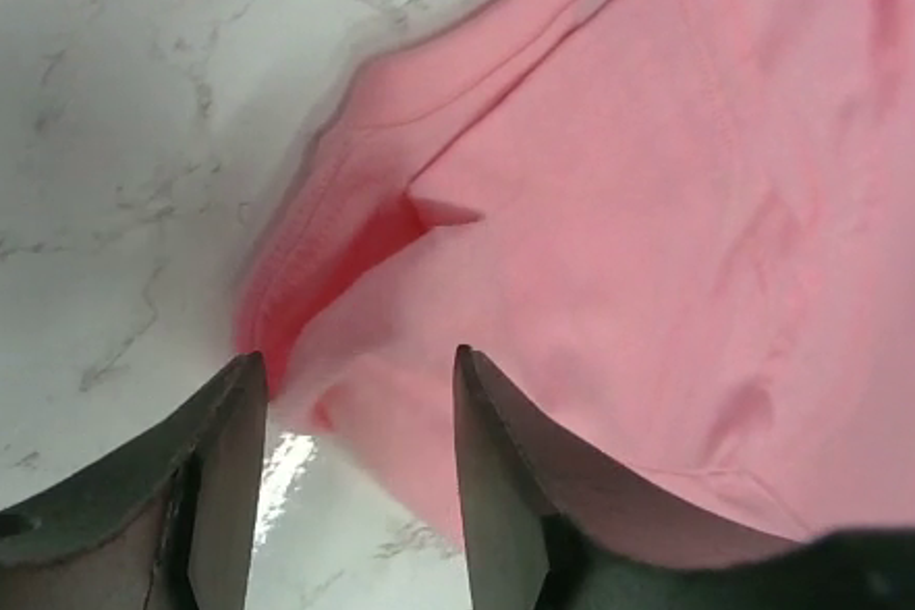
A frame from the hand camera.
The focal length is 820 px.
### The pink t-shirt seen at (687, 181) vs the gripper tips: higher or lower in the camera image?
higher

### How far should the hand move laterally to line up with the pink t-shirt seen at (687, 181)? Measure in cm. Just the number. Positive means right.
11.0

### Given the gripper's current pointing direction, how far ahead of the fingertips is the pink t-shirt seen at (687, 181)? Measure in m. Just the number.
0.114

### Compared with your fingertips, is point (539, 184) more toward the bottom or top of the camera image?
top

